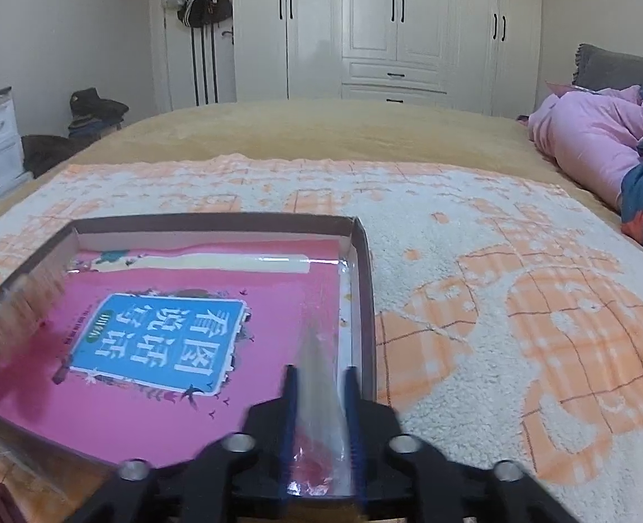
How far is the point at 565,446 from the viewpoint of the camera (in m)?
0.133

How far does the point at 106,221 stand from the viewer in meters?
0.300

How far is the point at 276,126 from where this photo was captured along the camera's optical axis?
84.2 cm

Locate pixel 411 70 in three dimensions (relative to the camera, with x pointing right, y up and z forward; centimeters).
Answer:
(66.2, 144.3, 221.5)

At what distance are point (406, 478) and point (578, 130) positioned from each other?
0.811m

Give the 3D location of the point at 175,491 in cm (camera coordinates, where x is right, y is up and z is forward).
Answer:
(-3.4, -5.2, 6.0)

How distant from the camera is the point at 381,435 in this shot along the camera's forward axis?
81 millimetres

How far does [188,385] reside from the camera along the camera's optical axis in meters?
0.180

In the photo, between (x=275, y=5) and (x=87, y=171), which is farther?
(x=275, y=5)

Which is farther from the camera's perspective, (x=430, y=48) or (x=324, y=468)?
(x=430, y=48)

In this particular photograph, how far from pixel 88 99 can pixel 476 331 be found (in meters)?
2.582

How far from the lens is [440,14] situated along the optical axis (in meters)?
1.941

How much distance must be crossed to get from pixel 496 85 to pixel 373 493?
114.33 inches

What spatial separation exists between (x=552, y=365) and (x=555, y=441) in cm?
6.3

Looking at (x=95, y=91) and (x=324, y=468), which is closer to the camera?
(x=324, y=468)

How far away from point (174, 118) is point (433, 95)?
1949mm

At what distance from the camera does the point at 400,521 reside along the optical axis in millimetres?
116

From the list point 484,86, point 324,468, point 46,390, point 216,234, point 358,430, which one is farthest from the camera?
point 484,86

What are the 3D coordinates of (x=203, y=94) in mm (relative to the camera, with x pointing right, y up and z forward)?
(-1102, 1611, 2847)

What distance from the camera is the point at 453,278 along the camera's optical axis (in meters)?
0.265

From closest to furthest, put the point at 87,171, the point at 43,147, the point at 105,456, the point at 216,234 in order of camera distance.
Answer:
the point at 105,456, the point at 216,234, the point at 87,171, the point at 43,147

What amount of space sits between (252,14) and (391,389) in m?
2.730

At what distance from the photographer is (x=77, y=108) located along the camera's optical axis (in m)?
1.716
